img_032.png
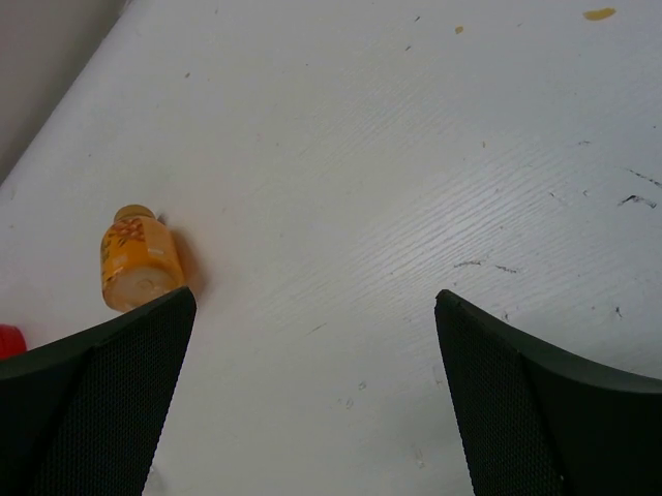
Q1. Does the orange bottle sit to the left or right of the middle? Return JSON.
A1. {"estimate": "left"}

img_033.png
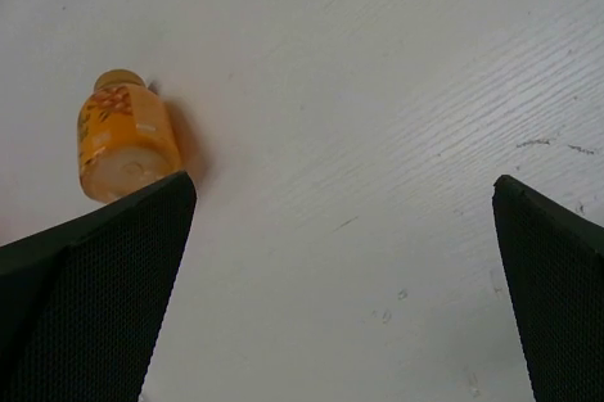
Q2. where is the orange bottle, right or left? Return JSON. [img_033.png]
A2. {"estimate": "left"}

